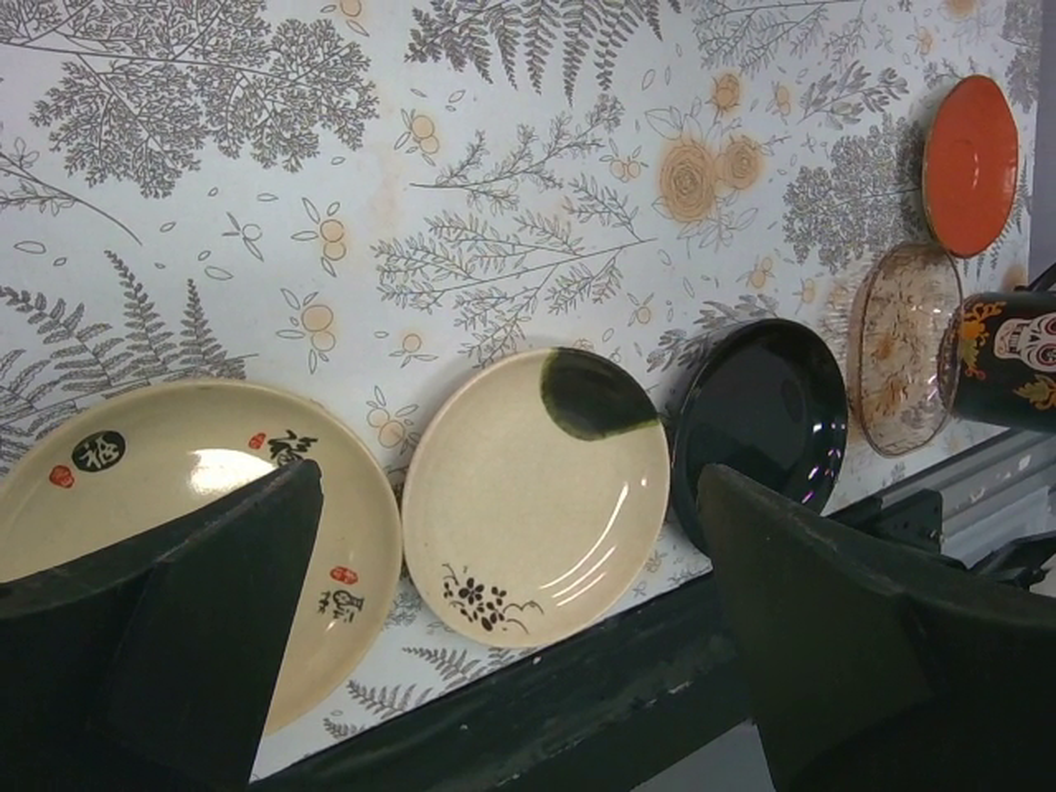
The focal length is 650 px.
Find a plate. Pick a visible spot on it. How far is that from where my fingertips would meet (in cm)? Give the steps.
Where the fingertips would meet: pixel (509, 480), depth ≈ 14.9 cm
Plate: pixel (537, 485), depth ≈ 33.0 cm
Ahead = object depth - fingertip depth = 33.0 - 14.9 = 18.1 cm
Right of the fingertips ≈ 1.3 cm
Down from the fingertips ≈ 2.5 cm
Straight-line distance = √(ahead² + right² + down²) = √(18.1² + 1.3² + 2.5²) = 18.3 cm
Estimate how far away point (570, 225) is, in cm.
32.1
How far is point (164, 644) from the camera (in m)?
0.09
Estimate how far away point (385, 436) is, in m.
0.29
